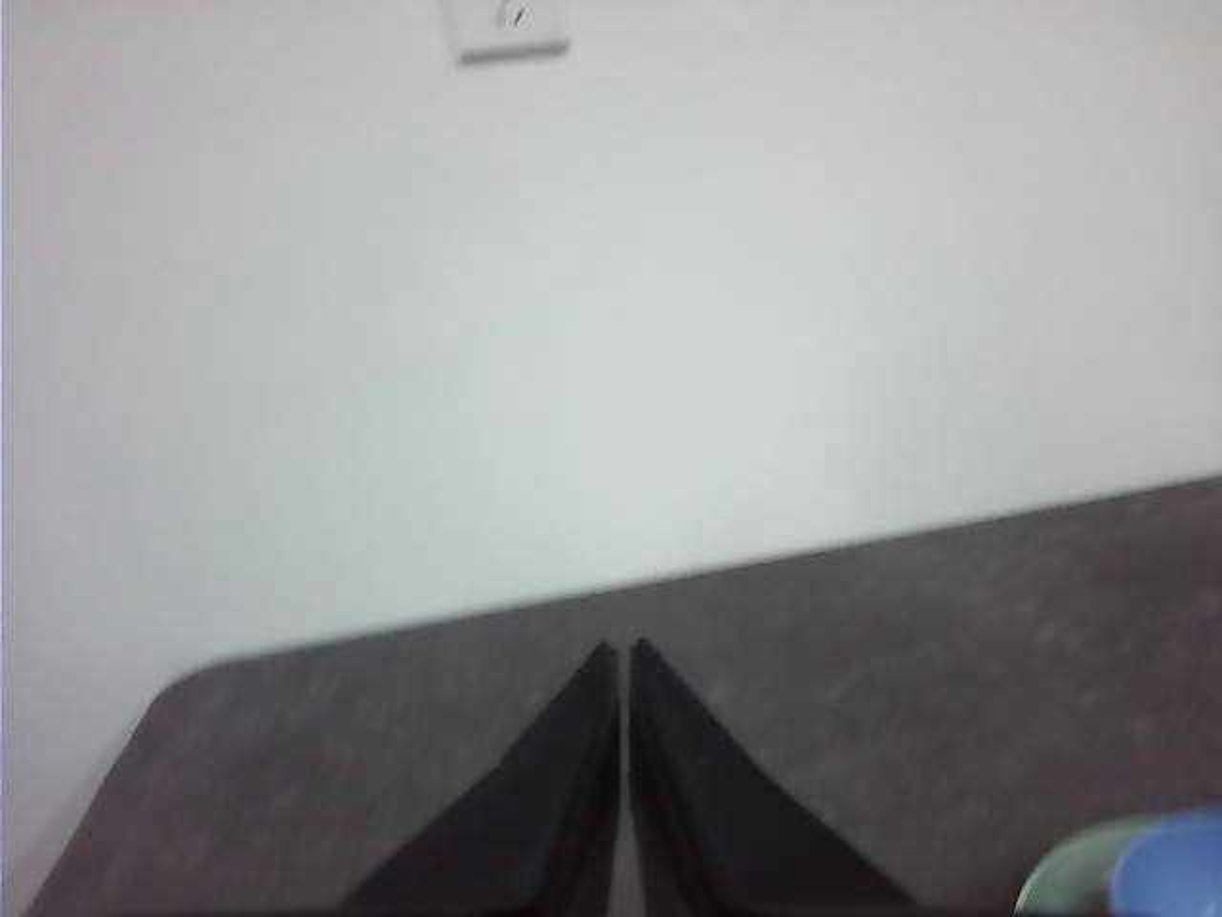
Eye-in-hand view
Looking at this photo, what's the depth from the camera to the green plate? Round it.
about 0.43 meters

